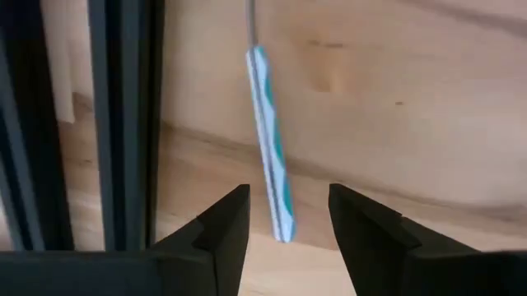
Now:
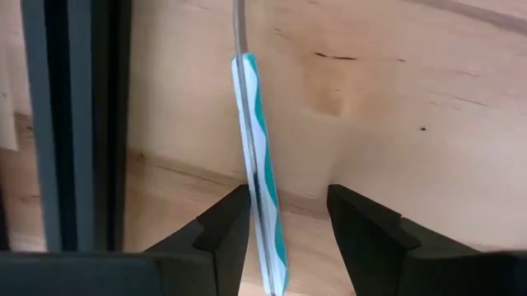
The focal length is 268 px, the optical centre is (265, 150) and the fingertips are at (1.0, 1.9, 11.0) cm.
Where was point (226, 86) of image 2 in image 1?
[241, 71]
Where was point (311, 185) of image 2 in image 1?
[312, 151]
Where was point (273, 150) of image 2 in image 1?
[281, 123]
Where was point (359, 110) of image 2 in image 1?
[348, 88]
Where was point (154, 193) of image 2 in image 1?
[182, 159]
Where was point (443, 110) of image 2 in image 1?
[416, 88]
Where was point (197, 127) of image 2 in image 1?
[217, 104]
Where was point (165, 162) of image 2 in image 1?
[192, 133]
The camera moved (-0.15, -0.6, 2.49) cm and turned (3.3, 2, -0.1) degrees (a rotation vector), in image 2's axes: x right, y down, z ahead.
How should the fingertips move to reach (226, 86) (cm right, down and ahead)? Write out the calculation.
Match in image 1: (241, 71)
Lens distortion: small
Without the rotation = (241, 71) rotated by (-3.3, -2, 0.1) degrees = (232, 87)
Shift in x = 232 − 226 = 6 px, too small to triangulate
Depth ≈ 9.4 cm
Right of the camera = (x − centre x) × depth ÷ focal length = (226 − 265) × 9.4 ÷ 268 = -1.4 cm
Down from the camera = (y − centre y) × depth ÷ focal length = (86 − 150) × 9.4 ÷ 268 = -2.2 cm
From the fingertips = (right, down, depth) − fingertips = (-1.4, -2.2, 9.4) − (1.0, 1.9, 11.0) = (-2.4, -4.1, -1.6) cm
Between the fingers? no
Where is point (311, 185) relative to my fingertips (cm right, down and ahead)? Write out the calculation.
Match in image 1: (312, 151)
Lens distortion: small
Without the rotation = (312, 151) rotated by (-3.3, -2, 0.1) degrees = (302, 166)
Shift in y = 166 − 185 = -19 px
Pixels from centre = 166 − 150 = 16 px
Depth = (focal length × move down − pixels from centre × move ahead) ÷ shift = (268 × (-0.6) − 16 × 2.49) ÷ (-19) = (-160.8 − 39.84) ÷ (-19) = -200.64 ÷ (-19) = 10.6 cm
Right of the camera = (x − centre x) × depth ÷ focal length = (311 − 265) × 10.6 ÷ 268 = 1.8 cm
Down from the camera = (y − centre y) × depth ÷ focal length = (185 − 150) × 10.6 ÷ 268 = 1.4 cm
From the fingertips = (right, down, depth) − fingertips = (1.8, 1.4, 10.6) − (1.0, 1.9, 11.0) = (0.8, -0.5, -0.4) cm
Between the fingers? yes
